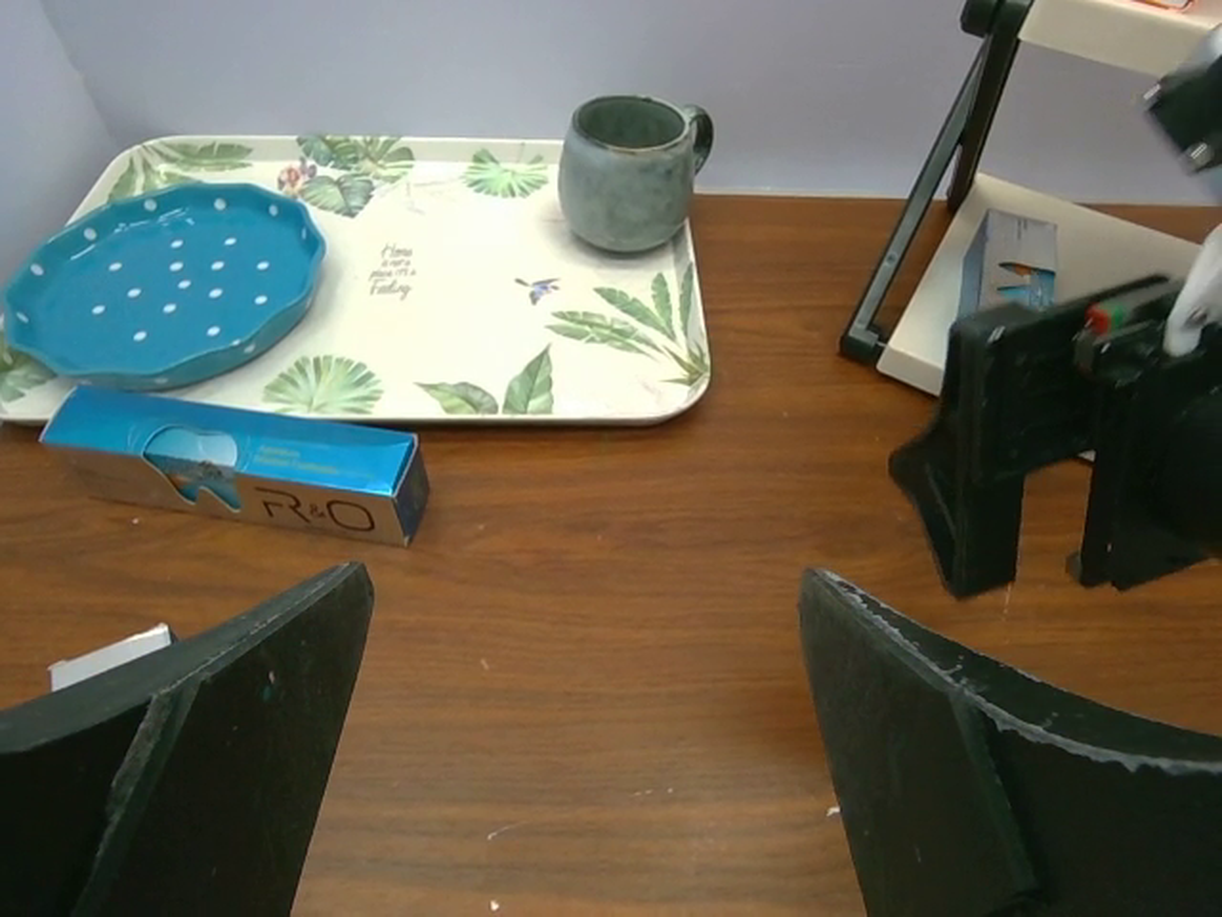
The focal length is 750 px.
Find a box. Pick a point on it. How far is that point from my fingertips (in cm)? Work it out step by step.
Where the fingertips would meet: at (581, 587), depth ≈ 14.8 cm
Box: at (146, 449), depth ≈ 37.1 cm
Forward = object depth - fingertip depth = 37.1 - 14.8 = 22.3 cm
Right of the fingertips ≈ -23.2 cm
Down from the fingertips ≈ -3.2 cm
Total distance = √(forward² + right² + down²) = √(22.3² + (-23.2)² + (-3.2)²) = 32.3 cm
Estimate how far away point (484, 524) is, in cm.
41.0
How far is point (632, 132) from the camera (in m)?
0.529
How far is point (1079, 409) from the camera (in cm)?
21.5
